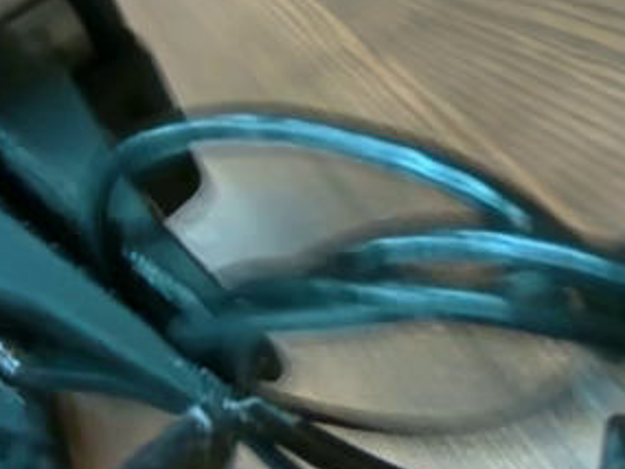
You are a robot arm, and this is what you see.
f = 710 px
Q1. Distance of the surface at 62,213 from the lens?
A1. It's 0.141 m away.

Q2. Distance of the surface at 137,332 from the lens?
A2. It's 0.125 m away.

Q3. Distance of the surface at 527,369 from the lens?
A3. It's 0.306 m away.

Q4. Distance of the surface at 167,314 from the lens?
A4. It's 0.133 m away.

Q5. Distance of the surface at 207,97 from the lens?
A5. It's 0.549 m away.

